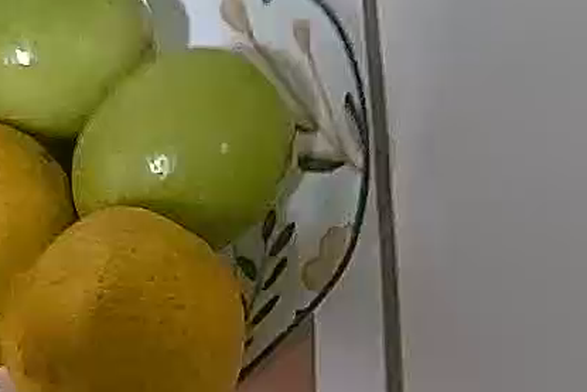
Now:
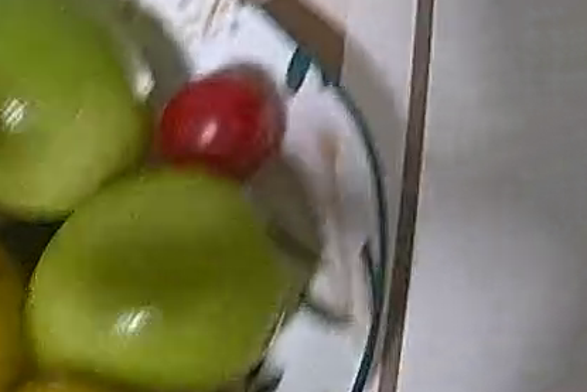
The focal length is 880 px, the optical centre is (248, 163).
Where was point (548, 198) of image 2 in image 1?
[493, 70]
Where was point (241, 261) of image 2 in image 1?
[247, 98]
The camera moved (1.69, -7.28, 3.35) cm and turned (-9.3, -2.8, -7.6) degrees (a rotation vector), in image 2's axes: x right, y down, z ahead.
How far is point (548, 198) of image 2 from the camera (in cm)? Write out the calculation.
Same point in image 1: (493, 70)
Lens distortion: too large to triangulate
Depth ≈ 23.2 cm
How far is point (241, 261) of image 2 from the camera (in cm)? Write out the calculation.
Same point in image 1: (247, 98)
Lens distortion: small
Without the rotation = (247, 98) rotated by (9.3, 2.8, 7.6) degrees = (309, -45)
Parallax in y = -45 - 261 = -306 px
Pixels from centre = -45 - 163 = -208 px
Depth = (focal length × move down - pixels from centre × move ahead) / parallax = (880 × (-7.28) - (-208) × 3.35) / (-306) = (-6406.4 - (-696.8)) / (-306) = -5709.6 / (-306) = 18.7 cm
